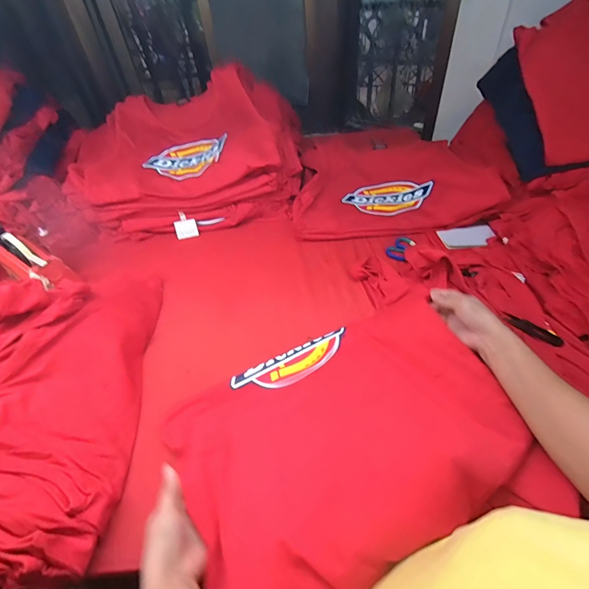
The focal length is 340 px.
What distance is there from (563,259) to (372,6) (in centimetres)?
126.0

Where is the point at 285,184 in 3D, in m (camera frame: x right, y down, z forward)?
(-0.023, -0.273, 0.836)

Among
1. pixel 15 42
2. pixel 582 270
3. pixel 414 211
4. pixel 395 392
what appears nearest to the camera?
pixel 395 392

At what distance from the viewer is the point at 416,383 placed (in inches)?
19.76

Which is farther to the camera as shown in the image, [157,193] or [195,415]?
[157,193]

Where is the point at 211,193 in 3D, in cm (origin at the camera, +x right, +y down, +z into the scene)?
(-20.6, -25.1, 83.3)

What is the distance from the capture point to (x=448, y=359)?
50.1cm

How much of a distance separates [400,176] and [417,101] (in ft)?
1.97

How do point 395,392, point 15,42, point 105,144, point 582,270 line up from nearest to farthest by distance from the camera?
point 395,392 → point 582,270 → point 105,144 → point 15,42

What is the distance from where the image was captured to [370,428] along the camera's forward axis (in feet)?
1.57

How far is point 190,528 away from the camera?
1.344 feet

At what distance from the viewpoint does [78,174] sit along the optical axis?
2.721 ft

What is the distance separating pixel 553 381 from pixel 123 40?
5.506 ft

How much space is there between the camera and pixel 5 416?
1.565 ft

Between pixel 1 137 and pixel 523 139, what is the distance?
115.9 centimetres

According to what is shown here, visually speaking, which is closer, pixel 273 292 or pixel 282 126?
pixel 273 292

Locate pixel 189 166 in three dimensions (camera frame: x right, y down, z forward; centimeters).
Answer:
(-27.4, -33.5, 87.8)

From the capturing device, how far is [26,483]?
0.44 m

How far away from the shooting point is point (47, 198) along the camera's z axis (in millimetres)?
804

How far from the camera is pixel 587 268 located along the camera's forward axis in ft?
1.92

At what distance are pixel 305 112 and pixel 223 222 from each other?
946mm

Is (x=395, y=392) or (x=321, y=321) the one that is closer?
(x=395, y=392)

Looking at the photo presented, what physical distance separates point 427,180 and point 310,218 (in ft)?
1.05
